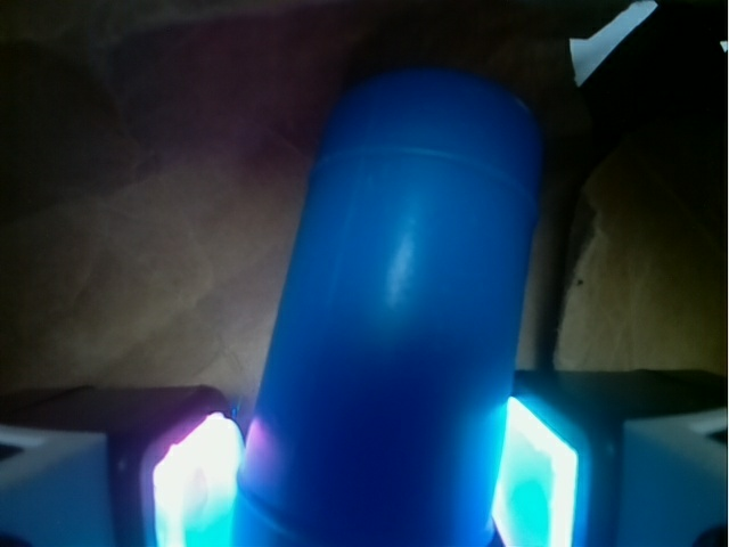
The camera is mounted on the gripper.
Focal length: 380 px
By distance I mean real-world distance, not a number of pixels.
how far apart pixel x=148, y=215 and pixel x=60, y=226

0.022 meters.

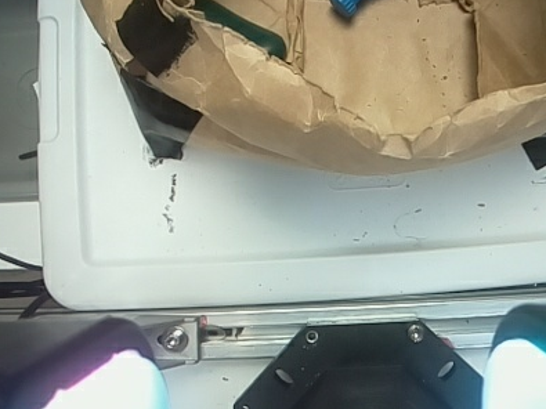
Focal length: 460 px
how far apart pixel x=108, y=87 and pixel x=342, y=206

0.166 meters.

